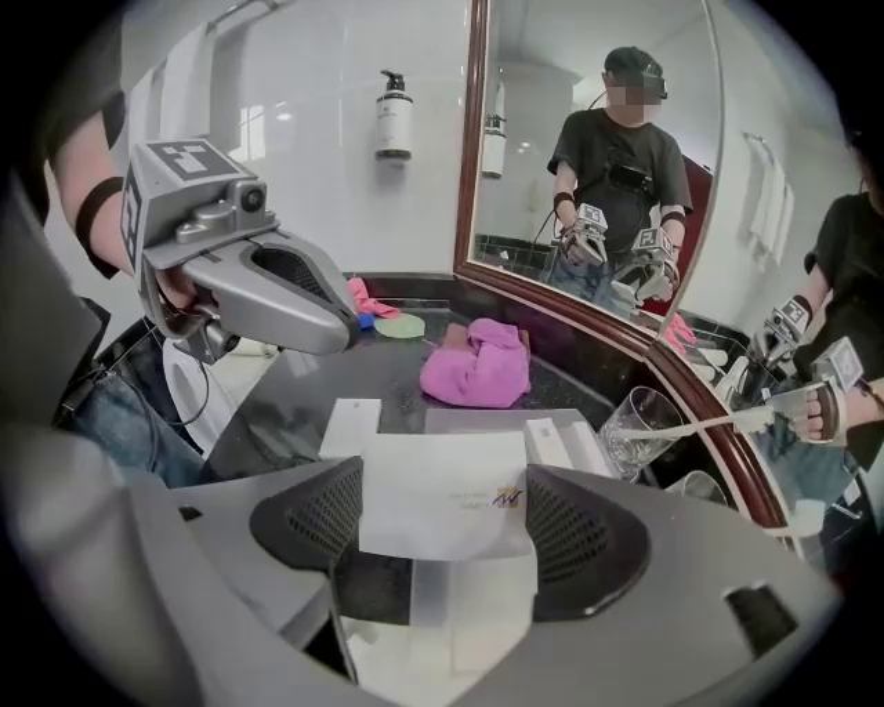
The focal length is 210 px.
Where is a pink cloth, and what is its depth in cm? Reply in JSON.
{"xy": [484, 374], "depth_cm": 27.5}
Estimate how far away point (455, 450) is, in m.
0.099
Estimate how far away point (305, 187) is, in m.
0.313
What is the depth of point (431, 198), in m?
0.346
